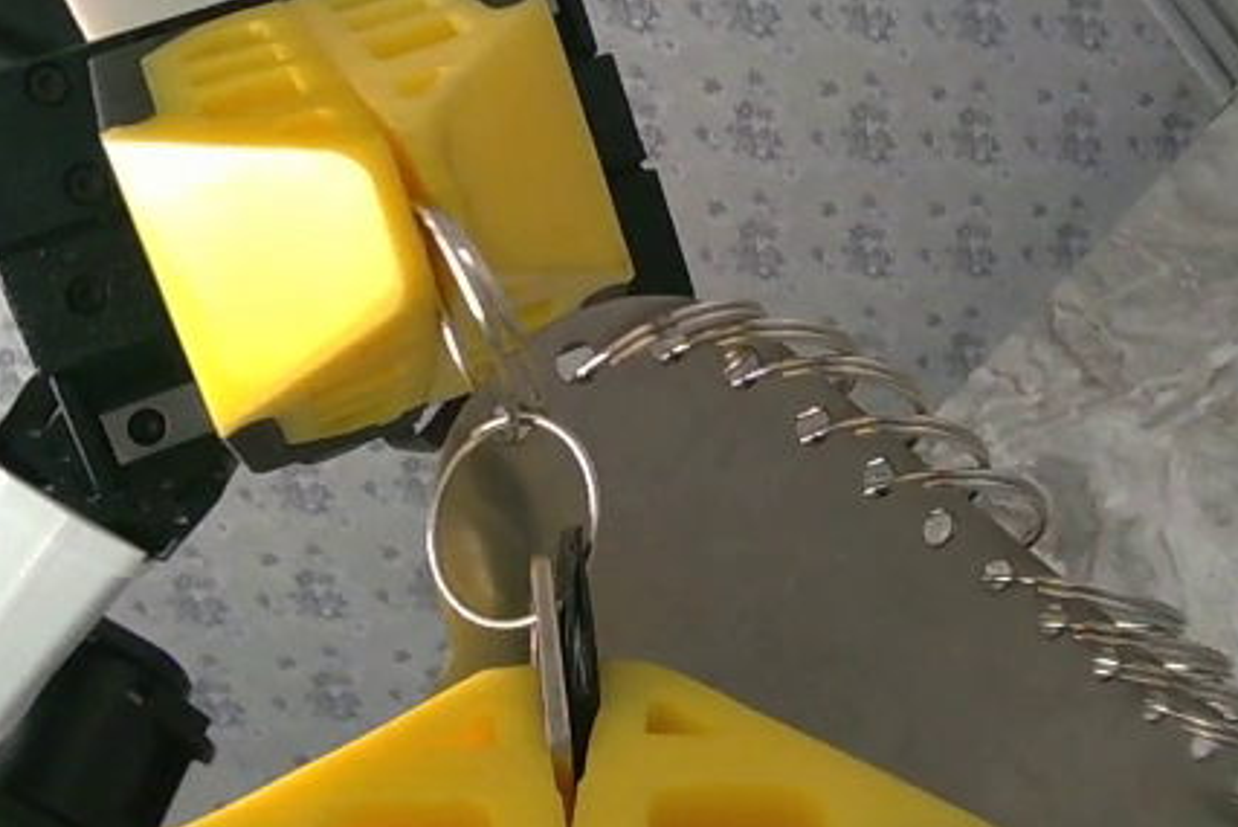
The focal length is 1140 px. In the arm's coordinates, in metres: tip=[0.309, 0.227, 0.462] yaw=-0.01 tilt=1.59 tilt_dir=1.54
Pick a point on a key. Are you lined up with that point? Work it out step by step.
Key: at (558, 657)
Where the gripper would land if lowered vertically: below the picture
Error right in the picture ≈ 0.007 m
Error up in the picture ≈ -0.005 m, after correcting for the viewing angle (in raw pixels, the point is above the landing spot)
Picture right, in the arm's axes = (cos(yaw), sin(yaw)) = (cos(-0.01), sin(-0.01)) = (1.000, -0.010)
Picture up, in the arm's axes = (-sin(yaw), cos(yaw)) = (0.010, 1.000)
Move = error right * picture right + error up * picture up = 0.007 * (1.000, -0.010) + (-0.005) * (0.010, 1.000) = (0.007, -0.005) m
New position = tip + move = (0.309, 0.227) + (0.007, -0.005) = (0.316, 0.222) m
Distance to move = sqrt(0.007^2 + (-0.005)^2) = 0.009 m
Lined up (within 0.02 m)? 0.009 < 0.02, so yes
